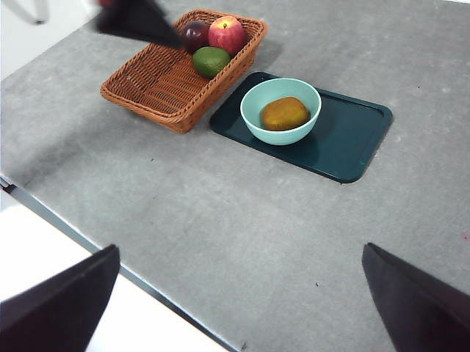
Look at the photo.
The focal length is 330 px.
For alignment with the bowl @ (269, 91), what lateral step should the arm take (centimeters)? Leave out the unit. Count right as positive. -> +4.7
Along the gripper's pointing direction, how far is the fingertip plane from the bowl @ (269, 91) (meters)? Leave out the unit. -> 0.443
